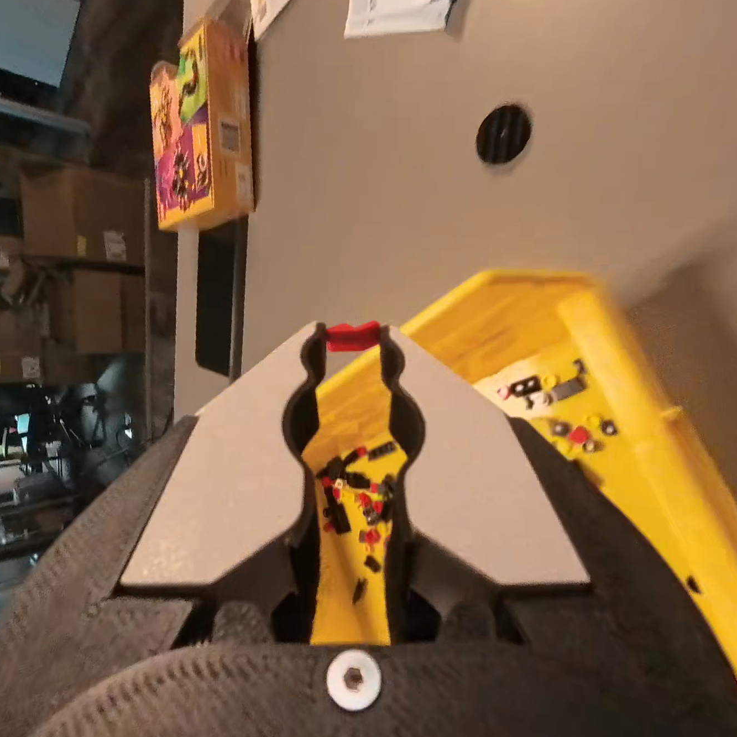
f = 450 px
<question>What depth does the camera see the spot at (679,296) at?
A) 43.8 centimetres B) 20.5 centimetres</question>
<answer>B) 20.5 centimetres</answer>
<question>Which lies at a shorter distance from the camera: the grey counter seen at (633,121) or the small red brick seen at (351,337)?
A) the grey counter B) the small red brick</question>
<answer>B) the small red brick</answer>
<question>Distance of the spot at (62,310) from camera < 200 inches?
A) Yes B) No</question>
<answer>A) Yes</answer>
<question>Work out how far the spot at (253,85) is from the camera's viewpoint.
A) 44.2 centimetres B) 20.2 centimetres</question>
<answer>A) 44.2 centimetres</answer>
